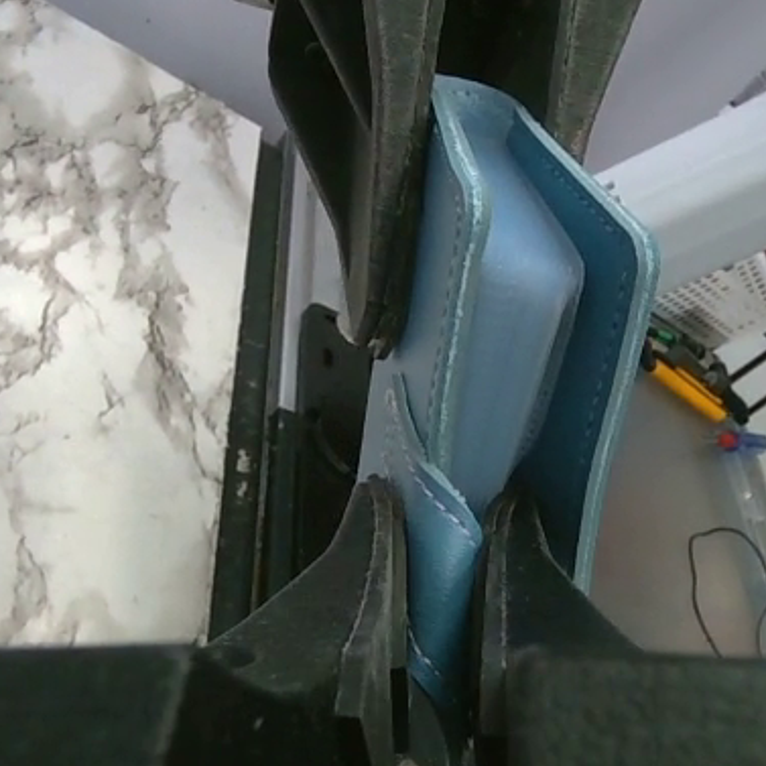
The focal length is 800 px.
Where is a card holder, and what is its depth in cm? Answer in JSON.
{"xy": [506, 378], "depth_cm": 11.3}
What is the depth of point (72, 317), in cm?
39.1
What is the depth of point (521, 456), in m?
0.12
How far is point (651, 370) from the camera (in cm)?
81.5
